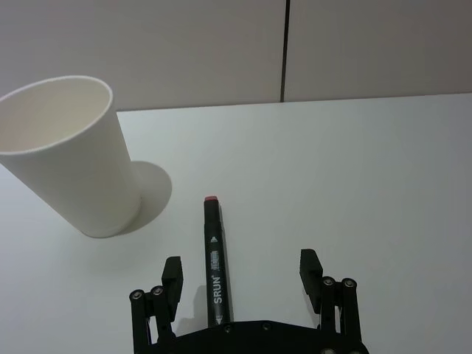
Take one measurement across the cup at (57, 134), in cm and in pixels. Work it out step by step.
Actual size ≈ 12.2 cm
Edge pixels: (43, 80), (85, 234)
Size in the image = √((85 - 43)² + (234 - 80)²) = 160 px
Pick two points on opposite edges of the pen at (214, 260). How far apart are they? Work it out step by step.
Actual size ≈ 1.3 cm
Edge pixels: (206, 261), (224, 260)
Size in the image = √((224 - 206)² + (261 - 260)²) = 18 px
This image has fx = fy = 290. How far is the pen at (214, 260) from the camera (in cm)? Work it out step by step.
Distance from the camera = focal length × actual size / size in the image = 290 × 1.3 / 18 = 20.9 cm
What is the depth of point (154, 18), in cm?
29.0
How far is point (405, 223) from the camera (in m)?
0.235
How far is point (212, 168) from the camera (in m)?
0.293
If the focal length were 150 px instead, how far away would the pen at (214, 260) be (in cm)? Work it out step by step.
Distance from the camera = focal length × actual size / size in the image = 150 × 1.3 / 18 = 10.8 cm
